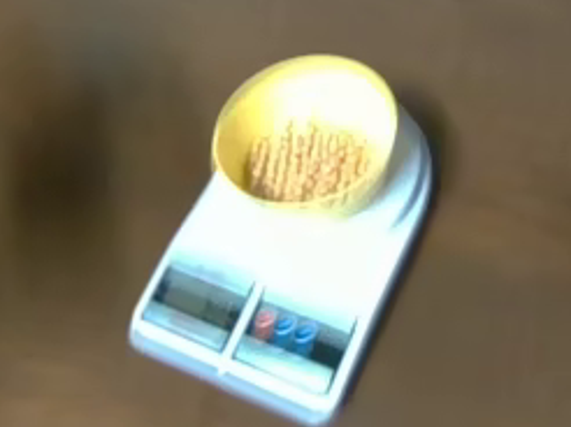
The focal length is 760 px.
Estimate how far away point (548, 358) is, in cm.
44.1
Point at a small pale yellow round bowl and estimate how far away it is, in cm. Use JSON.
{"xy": [321, 89], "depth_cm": 51.4}
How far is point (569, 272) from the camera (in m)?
0.47
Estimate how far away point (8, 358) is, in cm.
51.7
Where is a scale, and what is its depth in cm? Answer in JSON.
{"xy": [270, 284], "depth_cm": 48.7}
